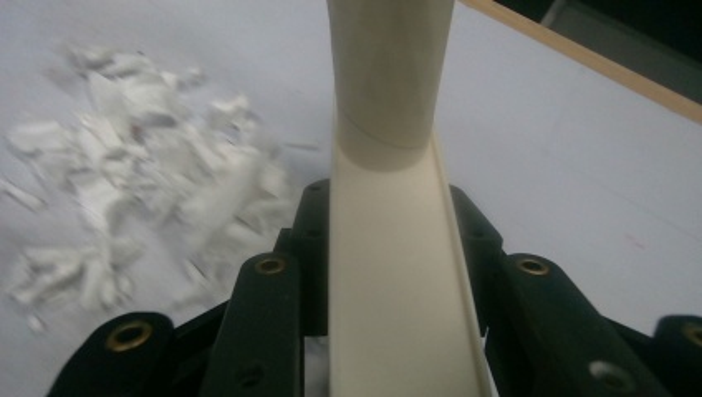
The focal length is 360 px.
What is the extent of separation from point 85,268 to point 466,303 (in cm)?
13.6

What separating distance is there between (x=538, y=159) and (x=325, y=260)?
19.8 cm

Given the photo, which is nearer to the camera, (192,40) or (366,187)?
(366,187)

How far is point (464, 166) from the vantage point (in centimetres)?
21.0

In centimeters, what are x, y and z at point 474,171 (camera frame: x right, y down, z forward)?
(7.2, -1.6, 20.9)

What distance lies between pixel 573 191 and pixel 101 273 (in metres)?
0.246

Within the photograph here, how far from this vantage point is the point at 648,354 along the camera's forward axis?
6.1 cm

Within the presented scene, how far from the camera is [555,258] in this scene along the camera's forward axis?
18.3cm

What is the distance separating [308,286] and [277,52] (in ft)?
0.660

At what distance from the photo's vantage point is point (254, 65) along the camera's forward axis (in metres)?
0.224

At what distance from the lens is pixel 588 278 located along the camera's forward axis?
0.180m

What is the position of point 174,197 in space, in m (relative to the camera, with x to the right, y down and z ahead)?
(-0.076, 0.000, 0.155)

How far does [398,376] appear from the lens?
0.062 metres

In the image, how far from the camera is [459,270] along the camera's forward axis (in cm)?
7.5

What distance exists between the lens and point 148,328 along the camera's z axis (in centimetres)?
6.0

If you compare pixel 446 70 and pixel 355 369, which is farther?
pixel 446 70

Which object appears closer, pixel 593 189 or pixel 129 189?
pixel 129 189
